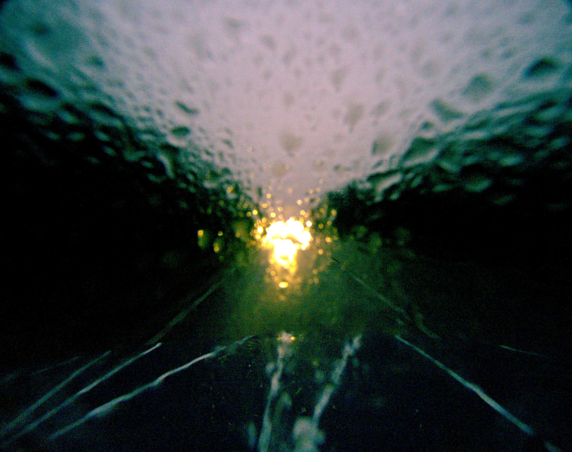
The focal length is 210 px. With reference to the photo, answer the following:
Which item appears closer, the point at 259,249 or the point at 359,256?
the point at 359,256

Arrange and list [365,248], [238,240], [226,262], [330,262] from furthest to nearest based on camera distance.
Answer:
1. [238,240]
2. [365,248]
3. [226,262]
4. [330,262]

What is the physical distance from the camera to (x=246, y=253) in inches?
518

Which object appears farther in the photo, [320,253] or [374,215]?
[374,215]

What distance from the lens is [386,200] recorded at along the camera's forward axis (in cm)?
2336

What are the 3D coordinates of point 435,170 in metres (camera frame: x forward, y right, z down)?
(16.01, 11.13, -4.15)

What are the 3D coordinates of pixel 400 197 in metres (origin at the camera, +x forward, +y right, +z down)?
(19.49, 10.44, -2.60)

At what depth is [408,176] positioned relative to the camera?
75.6ft

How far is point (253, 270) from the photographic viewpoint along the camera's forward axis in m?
7.95

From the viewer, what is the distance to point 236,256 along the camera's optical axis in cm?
1198

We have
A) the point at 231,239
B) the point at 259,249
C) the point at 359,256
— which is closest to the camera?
the point at 359,256

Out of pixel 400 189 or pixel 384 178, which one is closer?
pixel 400 189

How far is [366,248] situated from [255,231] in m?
40.9

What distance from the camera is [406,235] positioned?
17.4 metres

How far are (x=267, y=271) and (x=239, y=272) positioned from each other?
3.34ft

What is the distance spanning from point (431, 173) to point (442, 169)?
86 centimetres

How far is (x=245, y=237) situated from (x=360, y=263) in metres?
26.6

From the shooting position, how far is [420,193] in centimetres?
1867

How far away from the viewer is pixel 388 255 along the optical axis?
34.9 feet

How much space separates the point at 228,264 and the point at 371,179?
109 ft

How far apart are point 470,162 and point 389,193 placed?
36.0ft

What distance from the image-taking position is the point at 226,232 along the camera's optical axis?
23.6 meters

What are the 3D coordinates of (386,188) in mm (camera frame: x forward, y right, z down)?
(25973, 12212, -4545)
